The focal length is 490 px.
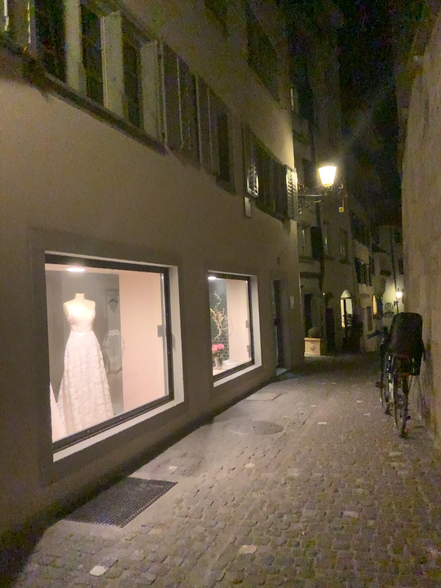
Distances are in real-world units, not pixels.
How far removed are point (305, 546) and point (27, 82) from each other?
3.88 metres

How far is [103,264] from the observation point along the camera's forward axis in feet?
15.6

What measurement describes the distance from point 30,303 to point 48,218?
739 mm

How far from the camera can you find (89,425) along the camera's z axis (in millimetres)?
4625

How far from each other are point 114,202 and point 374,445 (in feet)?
11.7

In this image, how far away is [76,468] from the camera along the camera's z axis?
162 inches

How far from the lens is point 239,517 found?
3.48m

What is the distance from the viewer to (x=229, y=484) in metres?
4.07

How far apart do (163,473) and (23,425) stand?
1.43m

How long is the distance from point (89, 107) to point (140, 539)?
146 inches

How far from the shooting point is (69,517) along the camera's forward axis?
3662 millimetres

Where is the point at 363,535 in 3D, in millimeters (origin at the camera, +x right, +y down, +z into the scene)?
(901, 1556, 3070)

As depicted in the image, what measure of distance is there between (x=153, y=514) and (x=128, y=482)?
0.75 metres

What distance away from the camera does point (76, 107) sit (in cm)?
440

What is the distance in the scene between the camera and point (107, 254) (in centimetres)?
474

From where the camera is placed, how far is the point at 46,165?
397 cm

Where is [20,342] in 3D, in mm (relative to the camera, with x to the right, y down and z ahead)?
(-1464, 402, 3596)

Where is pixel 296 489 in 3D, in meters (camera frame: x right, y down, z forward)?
(0.61, 1.60, 3.87)
